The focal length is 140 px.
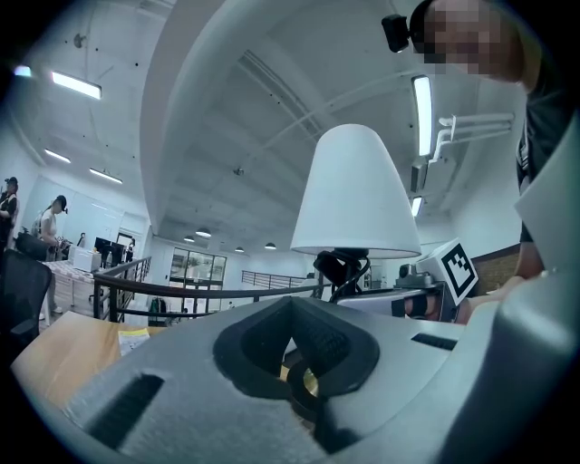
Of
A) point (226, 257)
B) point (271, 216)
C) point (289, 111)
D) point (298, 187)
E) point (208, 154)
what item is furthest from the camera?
point (226, 257)

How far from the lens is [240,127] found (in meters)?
2.203

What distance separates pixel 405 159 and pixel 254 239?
26.047 ft

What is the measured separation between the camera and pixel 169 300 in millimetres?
5787

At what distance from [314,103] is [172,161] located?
383.0cm

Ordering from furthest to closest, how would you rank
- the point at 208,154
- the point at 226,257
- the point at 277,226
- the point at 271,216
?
the point at 226,257, the point at 277,226, the point at 271,216, the point at 208,154

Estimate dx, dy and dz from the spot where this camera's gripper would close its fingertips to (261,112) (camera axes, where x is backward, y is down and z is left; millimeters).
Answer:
(-1823, -2110, 506)

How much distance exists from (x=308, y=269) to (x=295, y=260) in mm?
836

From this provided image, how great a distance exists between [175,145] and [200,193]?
2.215 meters

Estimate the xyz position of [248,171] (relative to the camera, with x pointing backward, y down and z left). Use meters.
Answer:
(-3.485, -1.598, 1.125)

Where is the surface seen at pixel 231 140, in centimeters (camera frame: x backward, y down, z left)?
(-252.0, -193.4, 126.3)

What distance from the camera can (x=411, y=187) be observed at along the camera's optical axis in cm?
218.4

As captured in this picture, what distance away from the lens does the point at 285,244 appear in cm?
750.9

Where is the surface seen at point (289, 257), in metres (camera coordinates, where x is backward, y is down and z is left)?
(-7.413, 1.530, 0.023)

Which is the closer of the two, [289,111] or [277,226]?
[289,111]

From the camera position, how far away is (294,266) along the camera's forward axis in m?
7.228

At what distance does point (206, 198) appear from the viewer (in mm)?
4773

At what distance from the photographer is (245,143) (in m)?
2.595

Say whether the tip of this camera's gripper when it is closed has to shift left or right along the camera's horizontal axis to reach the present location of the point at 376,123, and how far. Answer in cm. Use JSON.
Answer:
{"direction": "right", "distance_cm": 150.1}

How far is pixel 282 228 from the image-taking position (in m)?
7.513

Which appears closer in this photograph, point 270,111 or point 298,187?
point 270,111

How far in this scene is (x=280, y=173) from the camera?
3.537 meters

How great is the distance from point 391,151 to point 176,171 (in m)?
5.648

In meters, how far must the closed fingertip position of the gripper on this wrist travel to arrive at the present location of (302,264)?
7.232

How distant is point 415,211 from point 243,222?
7.107 m

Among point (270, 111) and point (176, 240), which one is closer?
point (270, 111)

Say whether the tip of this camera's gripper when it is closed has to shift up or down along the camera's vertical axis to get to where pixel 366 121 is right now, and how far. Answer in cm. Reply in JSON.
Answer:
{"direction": "up", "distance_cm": 192.0}
